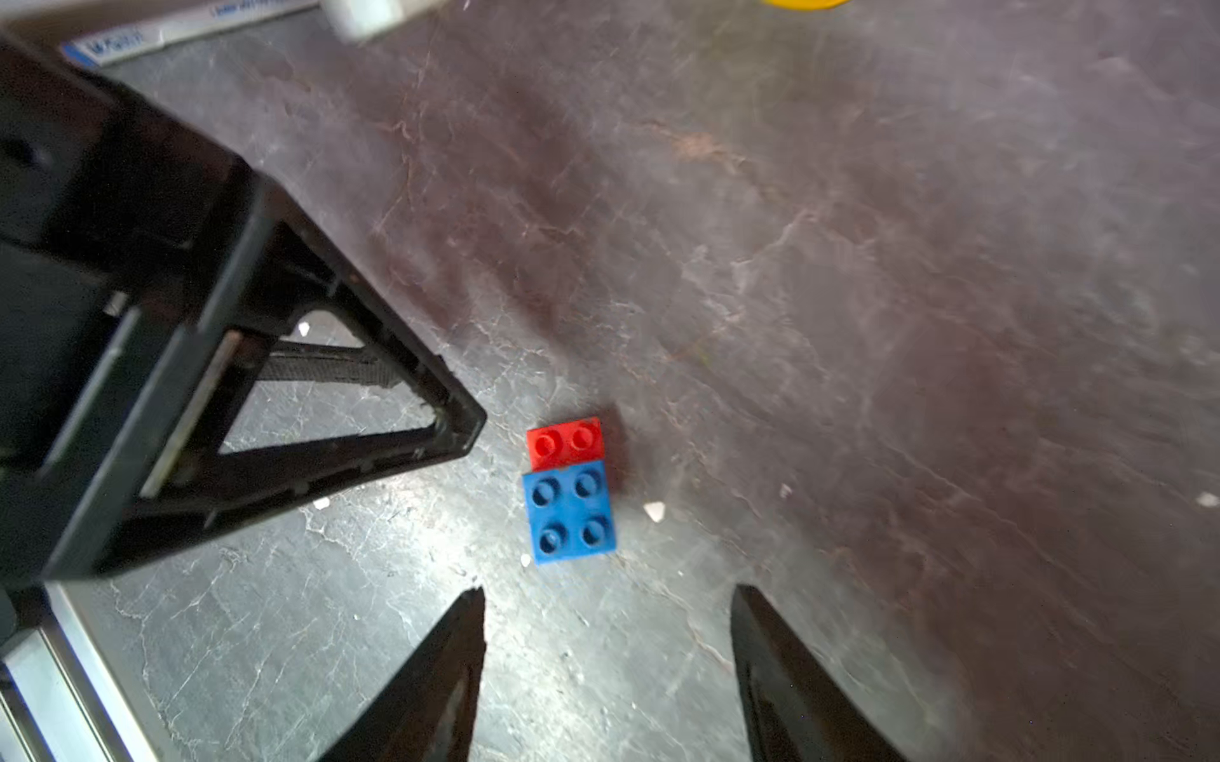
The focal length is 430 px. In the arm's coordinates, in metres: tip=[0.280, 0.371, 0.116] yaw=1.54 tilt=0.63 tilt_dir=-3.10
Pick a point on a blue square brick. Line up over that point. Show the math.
Blue square brick: pixel (565, 493)
Where the gripper would land: (614, 551)
Offset right in the image ~ -0.018 m
Offset up in the image ~ 0.019 m
Image right, in the arm's axes = (cos(yaw), sin(yaw)) = (cos(1.54), sin(1.54)) = (0.031, 1.000)
Image up, in the arm's axes = (-sin(yaw), cos(yaw)) = (-1.000, 0.031)
Move = offset right * image right + offset up * image up = -0.018 * (0.031, 1.000) + 0.019 * (-1.000, 0.031) = (-0.020, -0.017) m
New position = tip + move = (0.280, 0.371) + (-0.020, -0.017) = (0.260, 0.354) m
Distance to move = sqrt((-0.020)**2 + (-0.017)**2) = 0.026 m
Lined up to begin with (within 0.02 m)? 0.026 >= 0.02, so no
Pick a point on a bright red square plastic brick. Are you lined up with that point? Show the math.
Bright red square plastic brick: pixel (561, 446)
Where the gripper would land: (614, 551)
Offset right in the image ~ -0.023 m
Offset up in the image ~ 0.035 m
Image right, in the arm's axes = (cos(yaw), sin(yaw)) = (cos(1.54), sin(1.54)) = (0.031, 1.000)
Image up, in the arm's axes = (-sin(yaw), cos(yaw)) = (-1.000, 0.031)
Move = offset right * image right + offset up * image up = -0.023 * (0.031, 1.000) + 0.035 * (-1.000, 0.031) = (-0.036, -0.022) m
New position = tip + move = (0.280, 0.371) + (-0.036, -0.022) = (0.244, 0.349) m
Distance to move = sqrt((-0.036)**2 + (-0.022)**2) = 0.042 m
Lined up (within 0.02 m)? 0.042 >= 0.02, so no
